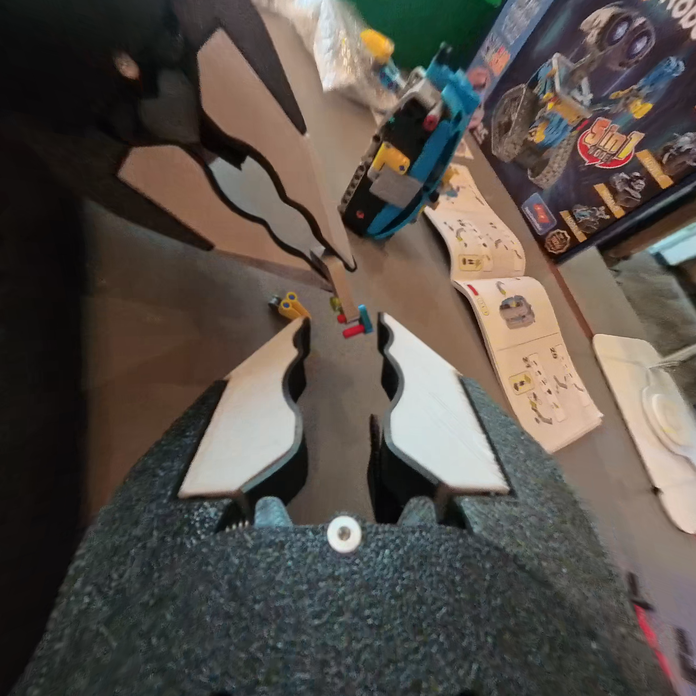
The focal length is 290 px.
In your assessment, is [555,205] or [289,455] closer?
[289,455]

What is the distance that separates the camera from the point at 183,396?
16.7 centimetres

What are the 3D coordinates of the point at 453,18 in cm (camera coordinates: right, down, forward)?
(14.6, -45.5, 40.3)

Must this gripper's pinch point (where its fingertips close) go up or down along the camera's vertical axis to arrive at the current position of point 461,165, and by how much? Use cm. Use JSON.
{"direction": "up", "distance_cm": 23.8}

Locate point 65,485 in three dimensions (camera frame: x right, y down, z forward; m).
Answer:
(-0.121, 0.059, 0.125)

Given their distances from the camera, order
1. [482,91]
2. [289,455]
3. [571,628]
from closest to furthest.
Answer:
1. [571,628]
2. [289,455]
3. [482,91]

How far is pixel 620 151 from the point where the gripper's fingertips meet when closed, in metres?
0.402

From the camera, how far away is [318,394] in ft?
0.655

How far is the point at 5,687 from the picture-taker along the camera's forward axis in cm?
9.7

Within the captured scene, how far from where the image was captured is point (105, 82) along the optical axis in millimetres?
98

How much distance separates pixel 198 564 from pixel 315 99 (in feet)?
1.362

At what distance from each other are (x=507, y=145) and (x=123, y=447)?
0.555 meters

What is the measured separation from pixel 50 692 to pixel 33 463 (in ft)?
0.392

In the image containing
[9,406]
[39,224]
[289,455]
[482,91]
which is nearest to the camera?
[289,455]

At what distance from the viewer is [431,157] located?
0.656 ft

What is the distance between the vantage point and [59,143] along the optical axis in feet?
0.342

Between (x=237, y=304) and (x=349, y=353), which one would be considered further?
(x=349, y=353)

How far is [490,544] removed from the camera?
0.164 feet

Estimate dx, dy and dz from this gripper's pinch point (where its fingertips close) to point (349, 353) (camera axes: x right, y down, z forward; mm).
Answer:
(2, 20, 70)

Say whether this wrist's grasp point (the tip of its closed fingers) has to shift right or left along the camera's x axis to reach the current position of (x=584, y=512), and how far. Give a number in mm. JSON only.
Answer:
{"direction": "right", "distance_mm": 48}

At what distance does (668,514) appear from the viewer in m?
0.303

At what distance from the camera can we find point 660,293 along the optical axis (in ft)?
8.115

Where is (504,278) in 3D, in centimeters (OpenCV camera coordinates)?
(18.3, -8.2, 34.3)

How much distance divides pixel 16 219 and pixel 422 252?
292 millimetres

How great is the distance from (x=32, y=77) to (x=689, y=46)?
1.585ft

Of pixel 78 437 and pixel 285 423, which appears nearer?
pixel 285 423

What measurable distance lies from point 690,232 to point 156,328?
4.086 m
